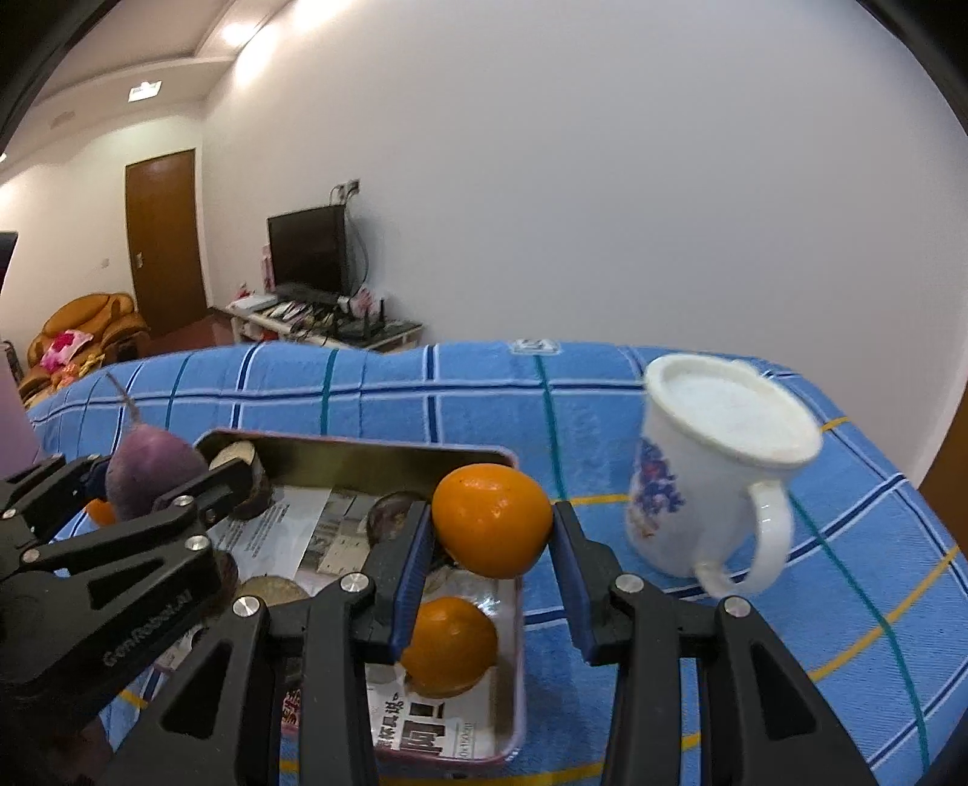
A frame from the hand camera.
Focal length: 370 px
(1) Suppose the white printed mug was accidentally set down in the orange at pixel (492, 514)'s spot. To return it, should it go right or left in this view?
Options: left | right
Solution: right
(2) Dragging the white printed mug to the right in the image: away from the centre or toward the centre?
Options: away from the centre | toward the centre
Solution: away from the centre
